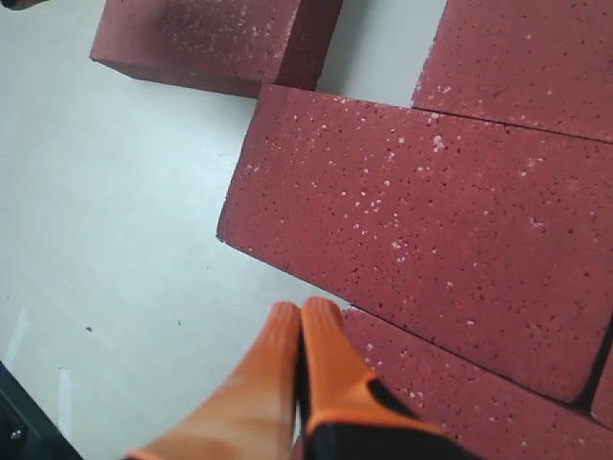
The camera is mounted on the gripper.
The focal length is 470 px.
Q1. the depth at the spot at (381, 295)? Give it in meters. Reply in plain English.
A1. In camera coordinates, the spot at (381, 295) has a depth of 0.262 m.

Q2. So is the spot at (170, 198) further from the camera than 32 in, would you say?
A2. no

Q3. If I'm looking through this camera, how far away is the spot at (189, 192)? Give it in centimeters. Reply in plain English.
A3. The spot at (189, 192) is at a depth of 42.9 cm.

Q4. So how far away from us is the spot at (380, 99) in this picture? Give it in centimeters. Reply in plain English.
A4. Relative to the camera, the spot at (380, 99) sits at a depth of 33.7 cm.

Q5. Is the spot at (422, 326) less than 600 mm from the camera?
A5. yes

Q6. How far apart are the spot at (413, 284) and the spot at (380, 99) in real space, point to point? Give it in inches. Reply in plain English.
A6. The spot at (413, 284) and the spot at (380, 99) sit about 5.7 in from each other.

